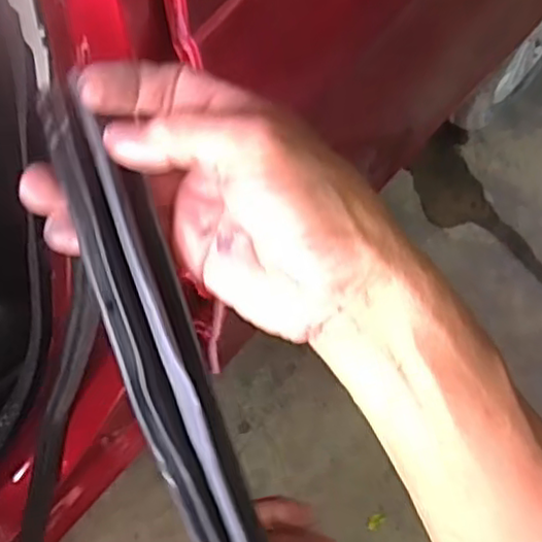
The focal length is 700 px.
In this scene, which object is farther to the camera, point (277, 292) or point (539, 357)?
point (539, 357)

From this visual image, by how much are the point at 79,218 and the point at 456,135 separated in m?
1.509

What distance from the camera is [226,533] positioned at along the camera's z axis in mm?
330

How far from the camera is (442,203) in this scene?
5.379ft

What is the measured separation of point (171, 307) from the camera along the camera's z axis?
302 mm

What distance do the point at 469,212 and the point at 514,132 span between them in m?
0.252

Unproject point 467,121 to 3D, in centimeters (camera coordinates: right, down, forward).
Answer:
(42.3, -32.3, 151.6)

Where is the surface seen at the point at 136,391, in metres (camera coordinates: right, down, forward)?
(-0.058, 0.052, 0.300)

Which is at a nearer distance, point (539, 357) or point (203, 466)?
point (203, 466)

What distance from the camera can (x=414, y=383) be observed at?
0.281 m

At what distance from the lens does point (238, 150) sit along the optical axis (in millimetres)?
253

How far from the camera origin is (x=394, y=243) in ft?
0.878

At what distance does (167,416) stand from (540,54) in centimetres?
163.1

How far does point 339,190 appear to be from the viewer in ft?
0.847

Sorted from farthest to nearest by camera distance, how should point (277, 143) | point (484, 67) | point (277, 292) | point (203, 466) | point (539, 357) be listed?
point (539, 357), point (484, 67), point (203, 466), point (277, 292), point (277, 143)

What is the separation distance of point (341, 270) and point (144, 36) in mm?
327

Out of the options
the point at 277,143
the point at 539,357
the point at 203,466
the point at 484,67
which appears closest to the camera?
the point at 277,143

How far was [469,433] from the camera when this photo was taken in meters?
0.281

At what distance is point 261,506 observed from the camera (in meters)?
0.391

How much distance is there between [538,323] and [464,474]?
131.8 centimetres

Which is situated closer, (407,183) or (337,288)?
(337,288)

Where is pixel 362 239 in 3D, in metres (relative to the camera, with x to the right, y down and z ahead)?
(0.034, -0.012, 0.260)

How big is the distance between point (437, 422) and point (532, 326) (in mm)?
1319
